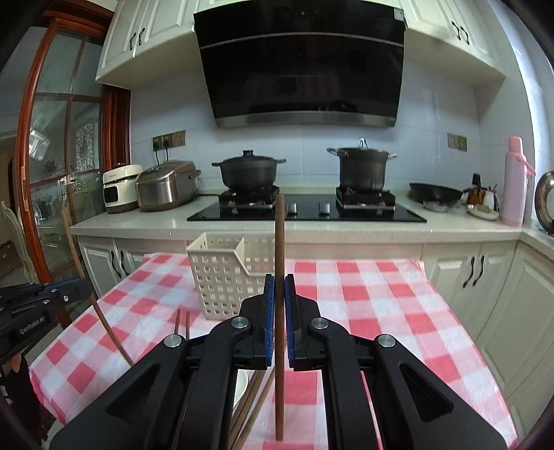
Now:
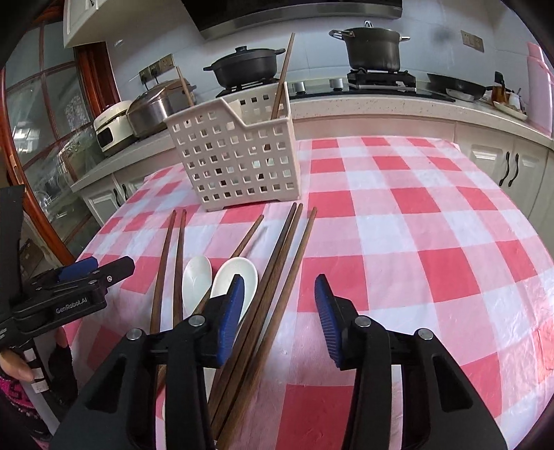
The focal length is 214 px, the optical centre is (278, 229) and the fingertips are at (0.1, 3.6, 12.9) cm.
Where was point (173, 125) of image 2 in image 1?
[193, 257]
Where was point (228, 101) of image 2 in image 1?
[237, 248]
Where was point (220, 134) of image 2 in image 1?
[229, 274]
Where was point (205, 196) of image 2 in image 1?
[208, 309]
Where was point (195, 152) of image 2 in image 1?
[207, 280]
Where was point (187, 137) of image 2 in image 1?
[202, 268]
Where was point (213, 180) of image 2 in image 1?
[217, 301]
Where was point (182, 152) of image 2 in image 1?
[196, 276]
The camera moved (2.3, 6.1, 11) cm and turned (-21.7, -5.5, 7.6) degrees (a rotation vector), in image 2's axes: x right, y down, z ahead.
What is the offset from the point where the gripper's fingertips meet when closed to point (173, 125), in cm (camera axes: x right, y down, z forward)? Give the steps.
In image 1: (193, 257)
Lens distortion: too large to triangulate
Depth ~ 21.6 cm
Right of the camera ~ -12.7 cm
Down from the camera ~ -12.6 cm
Offset = (right, down, depth) - fingertips = (-12.7, -12.6, 21.6) - (0.1, 3.6, 12.9) = (-12.8, -16.2, 8.7) cm
Would closing now pinch that exact spot? no
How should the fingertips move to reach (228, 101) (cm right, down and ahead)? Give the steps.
In image 1: (237, 248)
Lens distortion: too large to triangulate
Depth ~ 26.2 cm
Right of the camera ~ -7.2 cm
Down from the camera ~ -18.2 cm
Offset = (right, down, depth) - fingertips = (-7.2, -18.2, 26.2) - (0.1, 3.6, 12.9) = (-7.3, -21.8, 13.3) cm
Would closing now pinch that exact spot? no
